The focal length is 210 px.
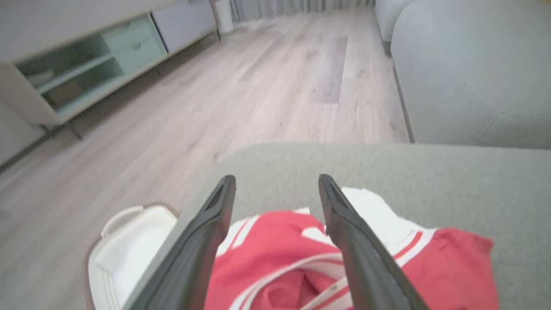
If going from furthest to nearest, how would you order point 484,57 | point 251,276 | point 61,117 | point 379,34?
point 379,34 → point 61,117 → point 484,57 → point 251,276

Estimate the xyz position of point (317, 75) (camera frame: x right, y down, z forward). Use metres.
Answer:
(0.272, -0.583, 1.377)

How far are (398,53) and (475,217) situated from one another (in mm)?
1085

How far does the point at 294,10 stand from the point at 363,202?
3539 millimetres

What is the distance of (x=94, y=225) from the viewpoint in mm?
782

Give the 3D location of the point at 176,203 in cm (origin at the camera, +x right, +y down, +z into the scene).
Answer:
(-37.4, 14.9, 79.1)

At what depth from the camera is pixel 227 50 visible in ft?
7.059

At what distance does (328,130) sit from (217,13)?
229.1 centimetres

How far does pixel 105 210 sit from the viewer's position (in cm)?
82.9

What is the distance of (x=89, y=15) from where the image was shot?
150.0 centimetres

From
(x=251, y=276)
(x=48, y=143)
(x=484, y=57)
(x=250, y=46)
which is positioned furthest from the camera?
(x=250, y=46)

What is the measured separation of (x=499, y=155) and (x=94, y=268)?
0.791m

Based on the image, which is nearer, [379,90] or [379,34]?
[379,90]

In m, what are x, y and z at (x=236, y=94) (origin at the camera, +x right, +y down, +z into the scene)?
(-0.255, -0.459, 1.372)

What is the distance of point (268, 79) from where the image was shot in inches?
57.07

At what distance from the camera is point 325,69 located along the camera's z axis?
142.6 cm

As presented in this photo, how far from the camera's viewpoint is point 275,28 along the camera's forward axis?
2.498 meters

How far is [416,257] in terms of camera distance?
154 millimetres

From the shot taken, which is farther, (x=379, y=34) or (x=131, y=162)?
(x=379, y=34)

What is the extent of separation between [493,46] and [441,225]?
2.017 ft

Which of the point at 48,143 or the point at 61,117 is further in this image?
the point at 48,143

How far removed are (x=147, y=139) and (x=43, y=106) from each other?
616 millimetres

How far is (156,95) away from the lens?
1.591m
